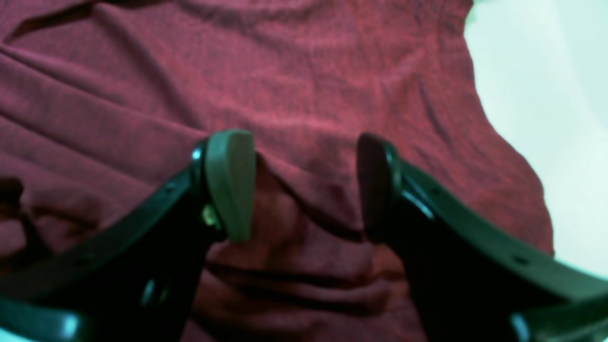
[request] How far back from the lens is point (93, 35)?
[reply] 15.4cm
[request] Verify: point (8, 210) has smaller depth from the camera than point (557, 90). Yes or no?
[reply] yes
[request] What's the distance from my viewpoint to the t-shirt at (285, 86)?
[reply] 13.6cm
